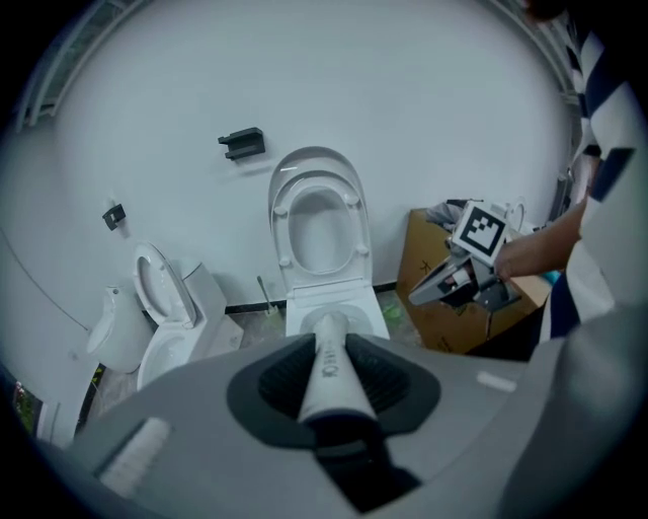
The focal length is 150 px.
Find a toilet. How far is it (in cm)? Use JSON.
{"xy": [366, 312], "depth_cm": 55.8}
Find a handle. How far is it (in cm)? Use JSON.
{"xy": [331, 358], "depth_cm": 9.2}
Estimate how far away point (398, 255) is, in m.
0.98
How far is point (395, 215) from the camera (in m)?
0.82
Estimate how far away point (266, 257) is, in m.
0.89
